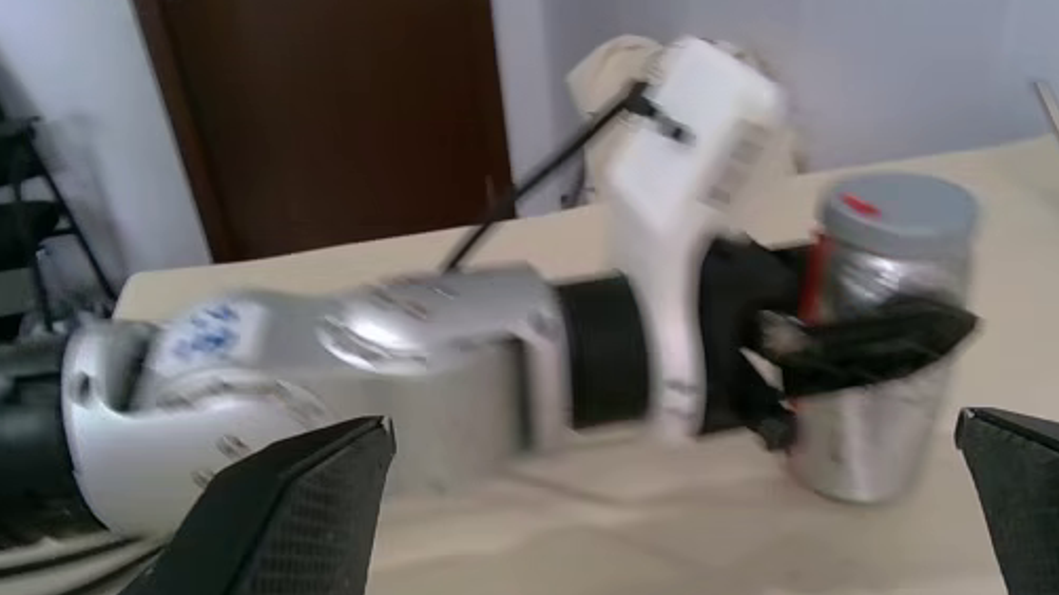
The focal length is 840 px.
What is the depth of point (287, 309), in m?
0.228
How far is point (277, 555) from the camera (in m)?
0.069
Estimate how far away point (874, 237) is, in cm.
26.9
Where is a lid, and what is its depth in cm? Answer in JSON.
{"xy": [903, 216], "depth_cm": 27.4}
